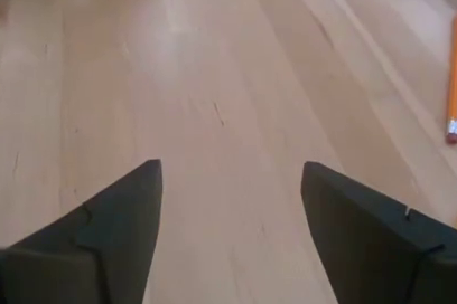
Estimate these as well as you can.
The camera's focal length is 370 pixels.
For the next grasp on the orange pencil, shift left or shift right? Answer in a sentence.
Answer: The orange pencil lies to the gripper's right.
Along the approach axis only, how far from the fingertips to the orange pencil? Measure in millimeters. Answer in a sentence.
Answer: Only counting the approach direction, the orange pencil is forward of the fingertip plane by 222 mm.
